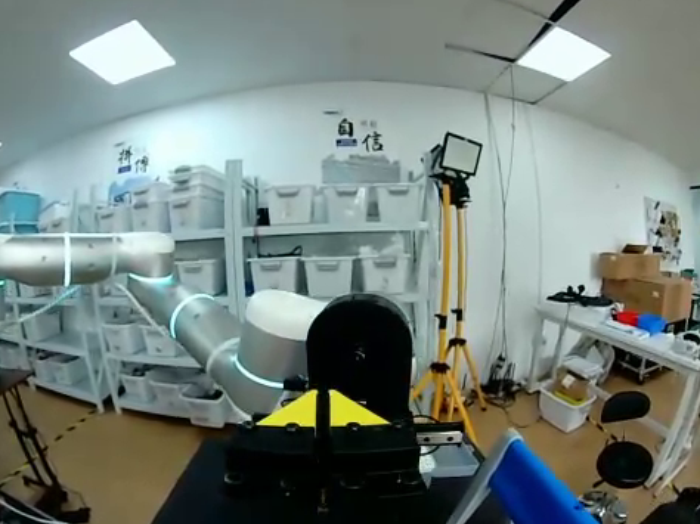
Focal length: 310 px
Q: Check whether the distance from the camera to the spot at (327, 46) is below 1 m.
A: no
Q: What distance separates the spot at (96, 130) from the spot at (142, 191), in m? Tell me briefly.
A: Close to 1.50 m.
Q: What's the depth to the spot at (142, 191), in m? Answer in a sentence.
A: Its depth is about 1.72 m.
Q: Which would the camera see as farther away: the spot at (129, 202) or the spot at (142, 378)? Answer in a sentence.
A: The spot at (129, 202) sits farther back.
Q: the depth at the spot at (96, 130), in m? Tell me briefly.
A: 2.15 m, roughly.
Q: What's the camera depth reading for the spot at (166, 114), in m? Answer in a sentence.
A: It's about 2.21 m away.
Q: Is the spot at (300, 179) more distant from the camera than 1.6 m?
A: yes
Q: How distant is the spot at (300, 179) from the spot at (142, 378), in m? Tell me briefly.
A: Straight line: 1.93 m.
